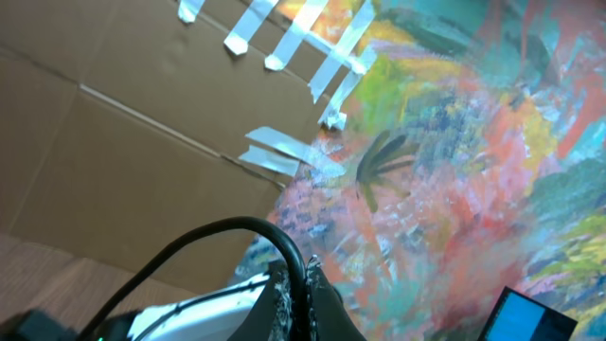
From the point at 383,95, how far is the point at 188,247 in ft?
2.500

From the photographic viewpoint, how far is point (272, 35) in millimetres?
829

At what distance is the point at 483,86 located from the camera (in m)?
1.050

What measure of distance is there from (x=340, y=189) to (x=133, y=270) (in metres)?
0.684

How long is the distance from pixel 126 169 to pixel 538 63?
54.63 inches

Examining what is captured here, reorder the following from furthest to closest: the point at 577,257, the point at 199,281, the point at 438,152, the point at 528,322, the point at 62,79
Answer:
the point at 577,257 > the point at 528,322 > the point at 438,152 > the point at 199,281 > the point at 62,79

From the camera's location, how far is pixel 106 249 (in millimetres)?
878

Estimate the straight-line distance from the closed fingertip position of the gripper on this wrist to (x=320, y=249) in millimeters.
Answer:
1006

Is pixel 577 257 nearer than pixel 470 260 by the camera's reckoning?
No

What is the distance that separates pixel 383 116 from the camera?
0.987 m

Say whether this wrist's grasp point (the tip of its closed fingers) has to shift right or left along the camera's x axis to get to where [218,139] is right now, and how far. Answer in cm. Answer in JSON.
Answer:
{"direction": "left", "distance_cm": 24.1}

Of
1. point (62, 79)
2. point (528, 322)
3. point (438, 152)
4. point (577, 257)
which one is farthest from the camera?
point (577, 257)

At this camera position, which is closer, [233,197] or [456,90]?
[233,197]

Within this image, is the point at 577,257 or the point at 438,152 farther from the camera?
the point at 577,257

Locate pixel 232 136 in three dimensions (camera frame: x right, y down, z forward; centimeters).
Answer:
(-20.4, -9.7, 87.8)

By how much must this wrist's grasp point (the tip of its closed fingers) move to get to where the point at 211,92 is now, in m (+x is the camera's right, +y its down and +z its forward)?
(-0.249, -0.246, 0.735)

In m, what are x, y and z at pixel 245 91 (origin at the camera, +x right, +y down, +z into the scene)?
(-0.162, -0.220, 0.852)

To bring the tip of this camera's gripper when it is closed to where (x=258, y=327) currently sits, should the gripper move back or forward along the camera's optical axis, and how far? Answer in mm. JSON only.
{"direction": "back", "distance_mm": 36}

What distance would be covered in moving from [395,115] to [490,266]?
842 mm

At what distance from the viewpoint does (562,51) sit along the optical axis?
1.091 m

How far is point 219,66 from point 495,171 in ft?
3.480

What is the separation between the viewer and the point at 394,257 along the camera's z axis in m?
1.166

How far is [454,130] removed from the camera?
1070mm

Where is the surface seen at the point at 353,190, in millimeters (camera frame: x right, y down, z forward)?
(166, 67, 1037)

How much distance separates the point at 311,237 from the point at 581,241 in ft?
4.325

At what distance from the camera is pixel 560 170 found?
49.29 inches

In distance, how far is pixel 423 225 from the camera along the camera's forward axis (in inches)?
45.65
